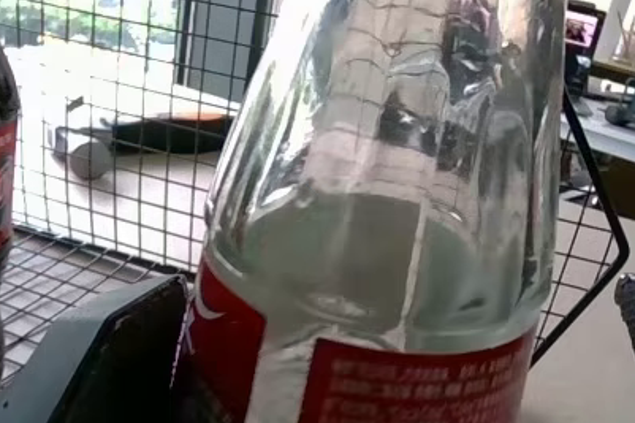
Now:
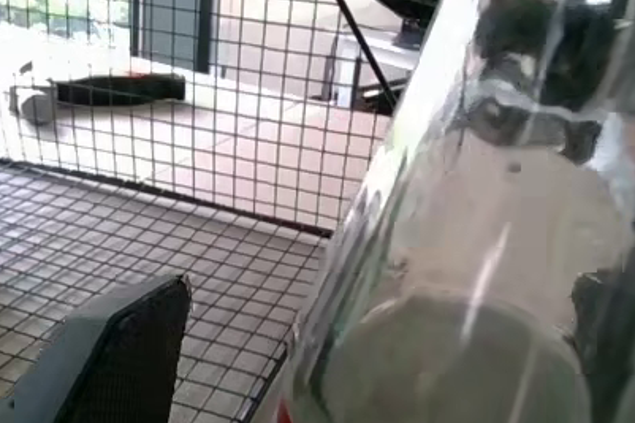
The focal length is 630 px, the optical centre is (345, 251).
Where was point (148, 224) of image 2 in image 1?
hidden
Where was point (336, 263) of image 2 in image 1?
moved
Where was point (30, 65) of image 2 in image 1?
[82, 101]
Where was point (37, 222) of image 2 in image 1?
hidden
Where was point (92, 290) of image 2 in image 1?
out of view
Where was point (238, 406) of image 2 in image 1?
out of view
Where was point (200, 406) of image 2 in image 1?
out of view
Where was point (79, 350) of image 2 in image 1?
on the gripper
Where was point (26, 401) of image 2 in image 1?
on the gripper
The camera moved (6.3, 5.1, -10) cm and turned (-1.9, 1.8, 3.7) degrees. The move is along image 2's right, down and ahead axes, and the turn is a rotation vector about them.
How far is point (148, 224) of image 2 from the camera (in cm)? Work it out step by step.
Match in image 1: hidden, so can't triangulate
Depth by eye ≈ 34.1 cm
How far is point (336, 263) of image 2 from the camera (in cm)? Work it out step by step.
Match in image 1: it moved, so can't triangulate
Depth by eye ≈ 7.6 cm
